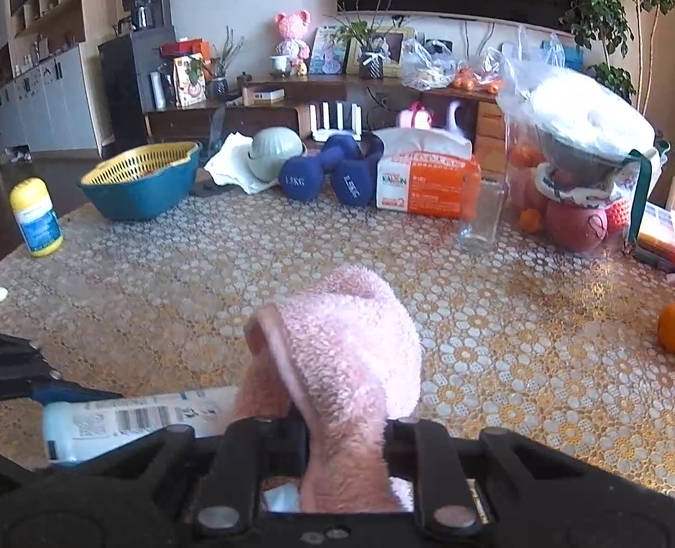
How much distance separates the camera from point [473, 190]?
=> It's about 41.6 cm away.
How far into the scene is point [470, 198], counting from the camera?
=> I'd estimate 42.4 cm.
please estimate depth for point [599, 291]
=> That's 37.3 cm.
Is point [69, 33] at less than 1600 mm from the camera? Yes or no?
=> no
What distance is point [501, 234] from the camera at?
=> Approximately 46.9 cm.
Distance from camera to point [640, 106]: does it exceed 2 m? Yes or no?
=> no
